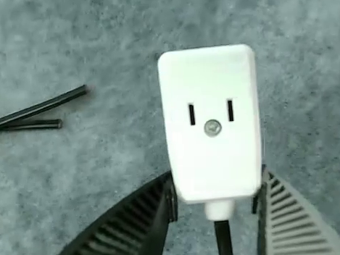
The spot at pixel (15, 152) sits 0.186 meters from the camera.
Checking the white outlet socket near (209, 114) against the spot at pixel (312, 128), the one with less depth is the white outlet socket near (209, 114).
When the spot at pixel (75, 183) and the spot at pixel (218, 163) are compared by camera distance, the farther is the spot at pixel (75, 183).
The distance between the lens and the spot at pixel (228, 51) is 0.108 meters.
